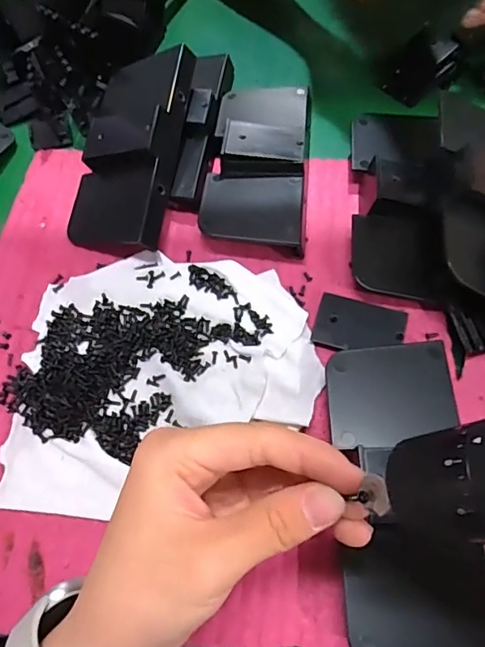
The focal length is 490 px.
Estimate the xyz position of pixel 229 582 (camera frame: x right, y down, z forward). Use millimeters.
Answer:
(-5, 95, 179)

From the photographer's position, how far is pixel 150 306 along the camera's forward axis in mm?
327

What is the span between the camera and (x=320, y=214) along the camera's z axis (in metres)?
0.358

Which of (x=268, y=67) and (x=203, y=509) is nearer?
(x=203, y=509)

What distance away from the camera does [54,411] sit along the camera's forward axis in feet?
0.960

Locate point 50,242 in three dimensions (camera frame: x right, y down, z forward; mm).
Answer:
(-140, -59, 358)

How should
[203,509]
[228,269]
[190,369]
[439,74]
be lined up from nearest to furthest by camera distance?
[203,509] < [190,369] < [228,269] < [439,74]

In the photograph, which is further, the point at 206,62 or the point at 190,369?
the point at 206,62

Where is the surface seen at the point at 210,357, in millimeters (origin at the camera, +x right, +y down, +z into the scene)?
(-20, 21, 308)

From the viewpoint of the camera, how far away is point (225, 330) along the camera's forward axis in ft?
1.040

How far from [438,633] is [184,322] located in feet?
0.703

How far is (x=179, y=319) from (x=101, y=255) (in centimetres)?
8.0

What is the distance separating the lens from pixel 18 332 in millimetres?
329

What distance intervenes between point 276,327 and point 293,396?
4.6 centimetres

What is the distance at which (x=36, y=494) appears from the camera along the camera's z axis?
0.280 m

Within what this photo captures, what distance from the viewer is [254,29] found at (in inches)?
18.17

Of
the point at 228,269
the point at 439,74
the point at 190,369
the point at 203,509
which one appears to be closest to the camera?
the point at 203,509

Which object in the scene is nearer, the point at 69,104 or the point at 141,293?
the point at 141,293

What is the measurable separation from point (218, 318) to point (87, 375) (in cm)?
8.9

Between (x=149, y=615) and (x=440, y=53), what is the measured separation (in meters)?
0.452

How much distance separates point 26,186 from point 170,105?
0.130m

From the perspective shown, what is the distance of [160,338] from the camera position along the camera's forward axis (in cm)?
31.6

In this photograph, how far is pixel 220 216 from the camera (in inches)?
13.45
